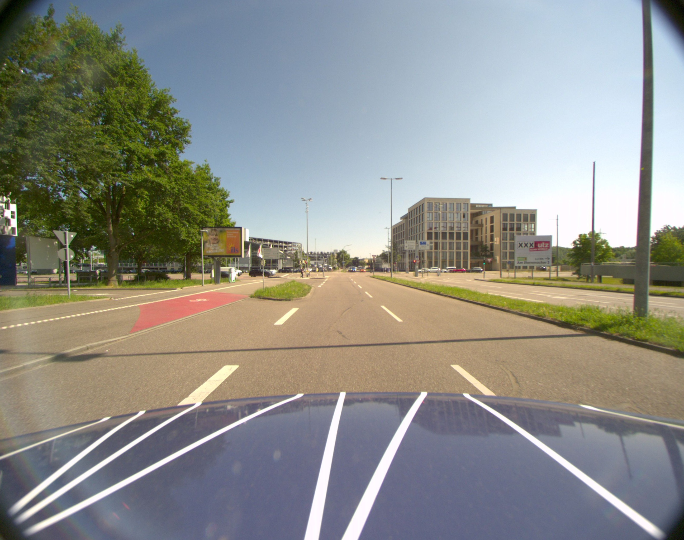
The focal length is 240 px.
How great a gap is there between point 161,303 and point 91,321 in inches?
165

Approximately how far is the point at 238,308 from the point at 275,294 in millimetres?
3256

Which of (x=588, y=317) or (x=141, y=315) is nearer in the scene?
(x=588, y=317)

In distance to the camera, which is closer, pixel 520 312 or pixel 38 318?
pixel 520 312

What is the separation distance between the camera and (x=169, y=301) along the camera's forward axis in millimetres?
12407

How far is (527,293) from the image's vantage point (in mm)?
16323

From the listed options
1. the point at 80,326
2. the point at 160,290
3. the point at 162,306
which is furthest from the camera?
the point at 160,290

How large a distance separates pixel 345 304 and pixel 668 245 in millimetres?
60399

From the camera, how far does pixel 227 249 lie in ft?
72.5

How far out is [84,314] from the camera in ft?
29.0

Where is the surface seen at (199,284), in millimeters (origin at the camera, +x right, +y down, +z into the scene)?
(-13660, 1085, 22851)

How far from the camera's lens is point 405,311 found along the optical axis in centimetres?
909

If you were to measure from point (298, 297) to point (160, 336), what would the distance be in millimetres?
7572

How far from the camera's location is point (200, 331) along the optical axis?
6.91m

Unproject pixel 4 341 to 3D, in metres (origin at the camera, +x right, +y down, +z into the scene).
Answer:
(-8.07, 1.63, 5.72)

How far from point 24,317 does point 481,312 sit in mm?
15651

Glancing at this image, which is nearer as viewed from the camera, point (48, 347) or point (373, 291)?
point (48, 347)

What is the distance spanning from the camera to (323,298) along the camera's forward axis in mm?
13931

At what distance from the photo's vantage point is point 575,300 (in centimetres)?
1209

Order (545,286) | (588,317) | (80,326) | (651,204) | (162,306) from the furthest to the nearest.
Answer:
(545,286)
(162,306)
(80,326)
(588,317)
(651,204)

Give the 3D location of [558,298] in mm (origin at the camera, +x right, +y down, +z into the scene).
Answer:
(11496, 1401, 12833)

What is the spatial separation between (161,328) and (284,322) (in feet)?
12.0

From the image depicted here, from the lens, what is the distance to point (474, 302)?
9.81 meters
